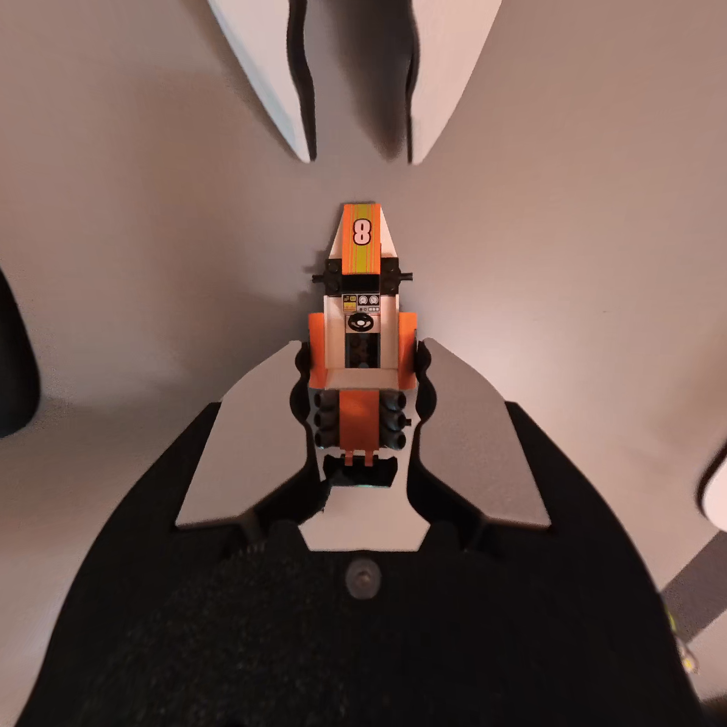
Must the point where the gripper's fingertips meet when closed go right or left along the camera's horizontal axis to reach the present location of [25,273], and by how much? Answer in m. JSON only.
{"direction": "left", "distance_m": 0.166}

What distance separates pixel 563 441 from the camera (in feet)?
0.560

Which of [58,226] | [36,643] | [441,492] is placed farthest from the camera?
[36,643]

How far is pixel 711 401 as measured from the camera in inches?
6.35

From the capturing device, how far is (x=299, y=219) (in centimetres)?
14.1

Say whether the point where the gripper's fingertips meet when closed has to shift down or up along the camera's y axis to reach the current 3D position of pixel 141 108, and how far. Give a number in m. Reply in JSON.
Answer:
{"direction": "up", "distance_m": 0.100}

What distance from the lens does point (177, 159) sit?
0.443ft

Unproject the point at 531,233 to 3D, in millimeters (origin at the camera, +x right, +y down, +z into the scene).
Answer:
(77, -60, 140)

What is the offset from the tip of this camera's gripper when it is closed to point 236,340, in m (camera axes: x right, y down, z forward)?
(-0.066, -0.003, 0.014)

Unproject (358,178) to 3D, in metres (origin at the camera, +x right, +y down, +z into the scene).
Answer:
(-0.002, -0.083, 0.136)

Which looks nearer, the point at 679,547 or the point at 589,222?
the point at 589,222

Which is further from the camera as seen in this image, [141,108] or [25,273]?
[25,273]

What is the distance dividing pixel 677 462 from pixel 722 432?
0.087 ft

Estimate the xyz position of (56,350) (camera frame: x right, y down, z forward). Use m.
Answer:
(-0.162, -0.007, 0.161)

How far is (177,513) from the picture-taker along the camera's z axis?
2.46 inches

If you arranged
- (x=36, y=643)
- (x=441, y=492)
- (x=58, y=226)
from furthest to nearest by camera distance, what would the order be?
(x=36, y=643) > (x=58, y=226) > (x=441, y=492)

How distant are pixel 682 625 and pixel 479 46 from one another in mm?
347

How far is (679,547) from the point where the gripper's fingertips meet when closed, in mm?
235

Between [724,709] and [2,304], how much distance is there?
54.1 centimetres

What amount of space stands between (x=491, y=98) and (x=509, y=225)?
0.050 m

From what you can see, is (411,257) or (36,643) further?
(36,643)

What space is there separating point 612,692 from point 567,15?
199 millimetres

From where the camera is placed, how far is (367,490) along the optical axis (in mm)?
183

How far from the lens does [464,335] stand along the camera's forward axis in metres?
0.155

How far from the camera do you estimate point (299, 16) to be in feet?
0.286

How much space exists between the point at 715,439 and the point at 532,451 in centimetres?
17.8

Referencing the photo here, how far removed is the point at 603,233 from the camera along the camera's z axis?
140 millimetres
